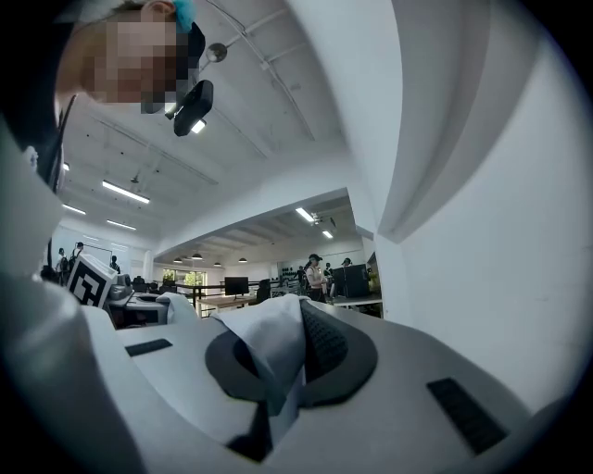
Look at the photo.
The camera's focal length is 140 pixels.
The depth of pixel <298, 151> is two hundred seven centimetres.
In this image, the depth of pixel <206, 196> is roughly three hundred eight centimetres.
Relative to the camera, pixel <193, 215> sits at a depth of three hundred twenty-one centimetres.
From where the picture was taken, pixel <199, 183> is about three hundred fourteen centimetres away.
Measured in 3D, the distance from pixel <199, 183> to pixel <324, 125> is three hundred thirty-one centimetres.
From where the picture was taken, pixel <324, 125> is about one hundred seventy-two centimetres away.
